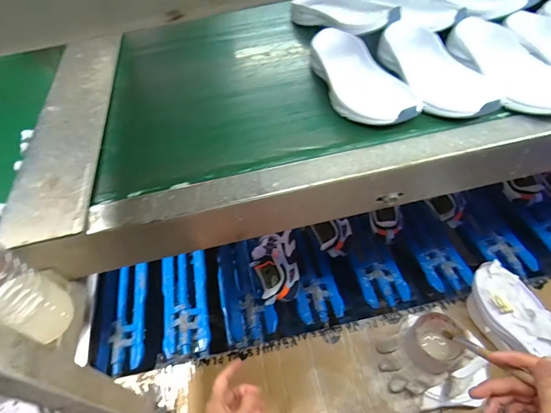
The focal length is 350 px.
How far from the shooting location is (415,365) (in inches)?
23.01

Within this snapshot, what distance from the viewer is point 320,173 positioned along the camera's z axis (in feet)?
1.292

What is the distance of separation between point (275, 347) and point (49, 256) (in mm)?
408

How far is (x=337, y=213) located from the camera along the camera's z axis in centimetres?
42.9

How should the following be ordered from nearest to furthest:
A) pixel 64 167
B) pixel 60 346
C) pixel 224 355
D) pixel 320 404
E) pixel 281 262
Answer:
pixel 60 346, pixel 64 167, pixel 320 404, pixel 224 355, pixel 281 262

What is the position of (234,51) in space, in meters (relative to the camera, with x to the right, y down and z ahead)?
(-0.068, -0.262, 0.590)

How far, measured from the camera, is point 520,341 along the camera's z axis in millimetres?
549

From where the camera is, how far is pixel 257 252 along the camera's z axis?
0.720 metres

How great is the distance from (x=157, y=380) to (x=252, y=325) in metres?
0.196

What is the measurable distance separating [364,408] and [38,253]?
52.2 centimetres

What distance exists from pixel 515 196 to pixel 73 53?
37.82 inches

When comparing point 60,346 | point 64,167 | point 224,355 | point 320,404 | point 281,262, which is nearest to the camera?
point 60,346

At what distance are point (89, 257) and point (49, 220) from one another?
0.058 m

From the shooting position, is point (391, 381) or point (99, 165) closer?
point (99, 165)

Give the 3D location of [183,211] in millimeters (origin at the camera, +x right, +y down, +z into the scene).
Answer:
(-99, 5, 377)

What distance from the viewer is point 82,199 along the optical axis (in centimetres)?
38.9

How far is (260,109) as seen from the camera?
1.568 ft

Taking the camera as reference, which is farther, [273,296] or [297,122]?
[273,296]

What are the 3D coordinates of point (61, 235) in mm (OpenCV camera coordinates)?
(-219, 29, 360)

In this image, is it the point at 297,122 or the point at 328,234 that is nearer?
the point at 297,122

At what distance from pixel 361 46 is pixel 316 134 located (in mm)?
170

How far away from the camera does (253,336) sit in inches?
27.43

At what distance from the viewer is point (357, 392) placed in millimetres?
583
